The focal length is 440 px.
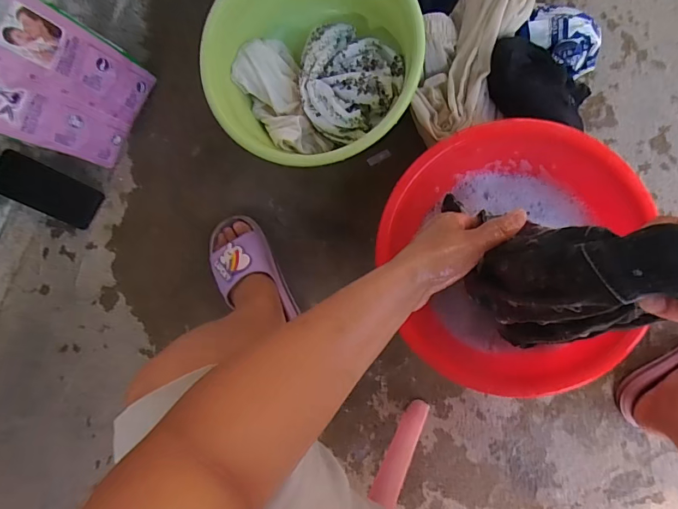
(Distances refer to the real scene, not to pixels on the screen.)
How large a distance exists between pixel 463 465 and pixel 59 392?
0.71m

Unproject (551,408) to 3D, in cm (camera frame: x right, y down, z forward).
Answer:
(33.1, 24.0, 65.6)

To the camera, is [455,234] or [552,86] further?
[552,86]

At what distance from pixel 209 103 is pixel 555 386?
2.075 feet

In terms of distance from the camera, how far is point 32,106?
2.229ft

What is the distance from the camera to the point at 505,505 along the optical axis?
66.6 centimetres

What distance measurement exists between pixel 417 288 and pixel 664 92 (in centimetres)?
61.0

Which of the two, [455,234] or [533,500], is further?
[533,500]

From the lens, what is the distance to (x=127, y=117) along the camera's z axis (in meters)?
0.78

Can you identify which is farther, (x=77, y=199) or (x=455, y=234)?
(x=77, y=199)

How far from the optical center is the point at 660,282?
22.7 cm

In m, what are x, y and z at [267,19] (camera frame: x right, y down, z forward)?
(-0.116, -0.389, 0.735)

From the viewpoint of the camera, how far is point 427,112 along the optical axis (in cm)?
65.3

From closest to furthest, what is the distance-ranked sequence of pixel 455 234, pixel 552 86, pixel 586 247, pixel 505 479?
pixel 586 247, pixel 455 234, pixel 552 86, pixel 505 479

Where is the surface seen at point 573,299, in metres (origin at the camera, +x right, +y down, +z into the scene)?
(0.156, 0.030, 0.279)

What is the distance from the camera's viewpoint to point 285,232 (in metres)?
0.77

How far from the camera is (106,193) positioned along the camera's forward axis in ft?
2.73

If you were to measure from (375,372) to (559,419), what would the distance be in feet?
0.97

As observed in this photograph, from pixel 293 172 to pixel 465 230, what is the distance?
434 millimetres

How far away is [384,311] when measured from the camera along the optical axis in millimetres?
328

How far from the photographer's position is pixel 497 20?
627mm

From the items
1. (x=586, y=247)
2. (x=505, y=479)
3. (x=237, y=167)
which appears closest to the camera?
(x=586, y=247)

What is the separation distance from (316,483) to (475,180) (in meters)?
0.50
